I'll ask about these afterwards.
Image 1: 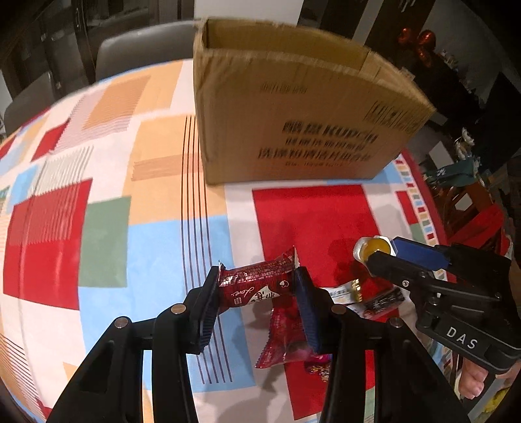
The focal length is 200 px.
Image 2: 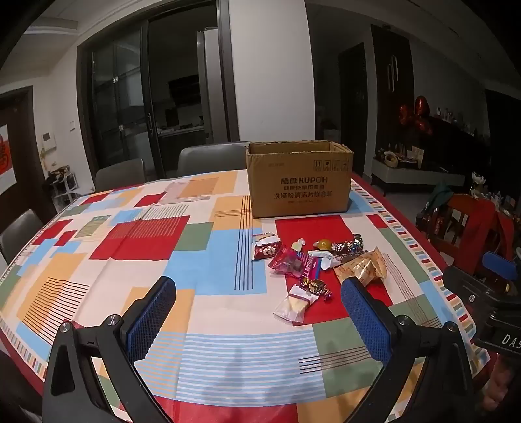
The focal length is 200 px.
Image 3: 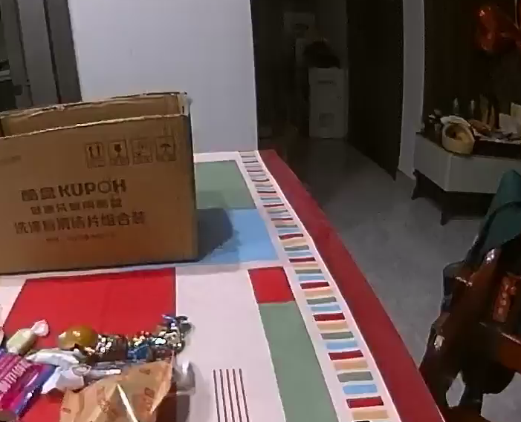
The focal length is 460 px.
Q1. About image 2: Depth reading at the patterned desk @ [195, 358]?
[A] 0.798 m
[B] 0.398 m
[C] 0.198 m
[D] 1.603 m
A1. [C]

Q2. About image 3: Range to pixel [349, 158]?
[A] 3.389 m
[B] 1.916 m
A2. [A]

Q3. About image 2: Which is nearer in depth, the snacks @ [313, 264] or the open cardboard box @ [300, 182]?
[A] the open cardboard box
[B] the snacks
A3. [B]

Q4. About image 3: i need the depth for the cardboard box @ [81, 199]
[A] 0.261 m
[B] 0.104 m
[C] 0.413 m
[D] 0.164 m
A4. [C]

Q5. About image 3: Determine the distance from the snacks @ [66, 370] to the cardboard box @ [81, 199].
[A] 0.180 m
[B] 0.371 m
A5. [A]

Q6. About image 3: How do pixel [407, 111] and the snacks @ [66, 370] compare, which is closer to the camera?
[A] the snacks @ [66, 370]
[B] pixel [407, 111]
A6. [A]

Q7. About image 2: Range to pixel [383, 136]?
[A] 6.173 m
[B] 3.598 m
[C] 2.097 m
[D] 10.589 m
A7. [C]

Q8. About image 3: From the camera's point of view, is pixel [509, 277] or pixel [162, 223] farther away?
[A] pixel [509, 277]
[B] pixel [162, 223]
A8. [A]

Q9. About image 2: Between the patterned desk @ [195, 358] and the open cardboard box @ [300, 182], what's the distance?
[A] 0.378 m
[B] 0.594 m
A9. [A]

